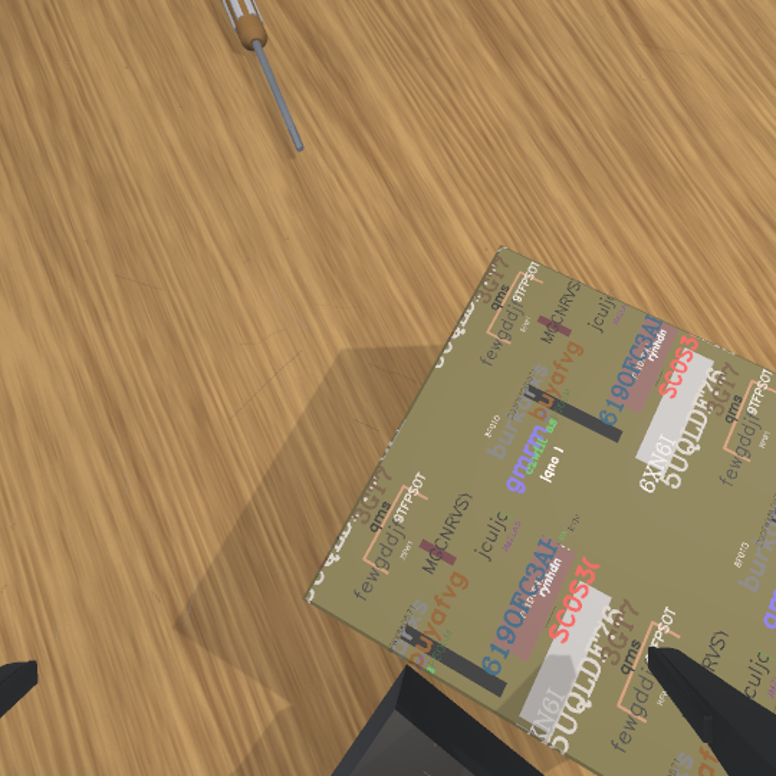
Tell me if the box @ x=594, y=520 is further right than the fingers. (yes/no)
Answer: Yes
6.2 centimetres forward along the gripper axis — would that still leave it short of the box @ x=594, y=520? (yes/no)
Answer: No
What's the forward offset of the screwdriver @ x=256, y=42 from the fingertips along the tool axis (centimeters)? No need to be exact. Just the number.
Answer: 16
